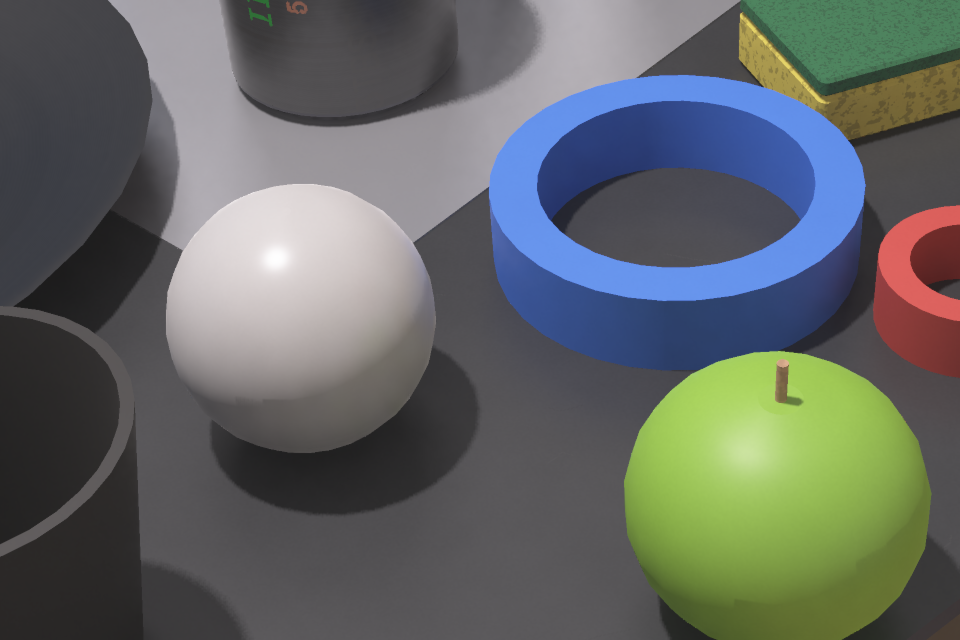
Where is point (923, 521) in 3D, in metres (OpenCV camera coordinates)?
(0.094, 0.043, 0.401)

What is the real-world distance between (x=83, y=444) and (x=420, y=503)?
0.09 meters

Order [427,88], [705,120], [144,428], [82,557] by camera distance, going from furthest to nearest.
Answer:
1. [427,88]
2. [705,120]
3. [144,428]
4. [82,557]

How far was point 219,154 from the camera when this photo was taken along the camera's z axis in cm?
58.2

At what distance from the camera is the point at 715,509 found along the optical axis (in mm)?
388

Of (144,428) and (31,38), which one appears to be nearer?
(144,428)

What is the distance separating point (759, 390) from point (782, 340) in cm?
10.1

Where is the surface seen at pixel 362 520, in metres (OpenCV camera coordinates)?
(-0.029, 0.049, 0.462)

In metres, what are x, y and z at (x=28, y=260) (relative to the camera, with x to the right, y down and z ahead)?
(-0.123, -0.016, 0.516)

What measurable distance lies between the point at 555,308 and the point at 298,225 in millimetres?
85

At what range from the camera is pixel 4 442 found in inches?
16.92

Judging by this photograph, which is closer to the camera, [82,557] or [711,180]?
[82,557]

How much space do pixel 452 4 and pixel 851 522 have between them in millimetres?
266

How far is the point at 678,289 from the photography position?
483 millimetres

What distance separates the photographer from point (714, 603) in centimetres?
39.6

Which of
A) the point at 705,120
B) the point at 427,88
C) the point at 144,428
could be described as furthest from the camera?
the point at 427,88

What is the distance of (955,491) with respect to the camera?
1.499 ft

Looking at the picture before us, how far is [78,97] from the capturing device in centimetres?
58.2

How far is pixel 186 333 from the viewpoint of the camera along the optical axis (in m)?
0.45

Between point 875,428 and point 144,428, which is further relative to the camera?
point 144,428

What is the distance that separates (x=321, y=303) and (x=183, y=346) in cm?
3.8

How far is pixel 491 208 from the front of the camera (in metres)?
0.52

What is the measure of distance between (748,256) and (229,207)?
0.14 m
